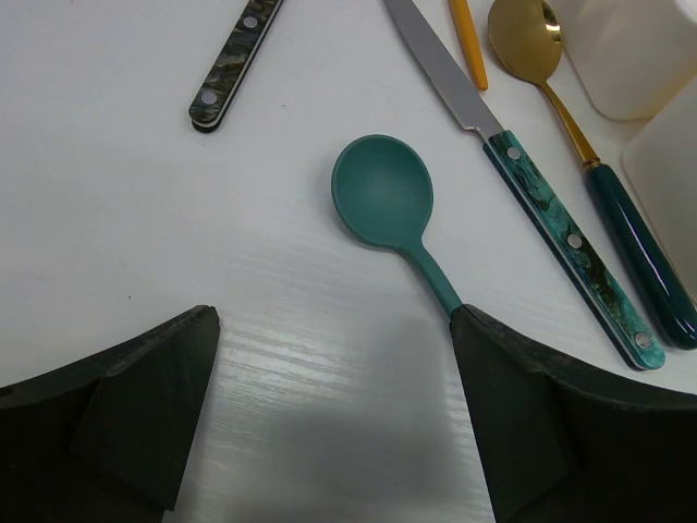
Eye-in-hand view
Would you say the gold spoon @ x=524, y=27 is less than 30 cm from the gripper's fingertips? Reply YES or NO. YES
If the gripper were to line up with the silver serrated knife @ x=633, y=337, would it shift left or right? right
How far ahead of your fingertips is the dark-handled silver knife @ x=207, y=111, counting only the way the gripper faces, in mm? 78 mm
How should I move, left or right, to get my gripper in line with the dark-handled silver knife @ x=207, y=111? left
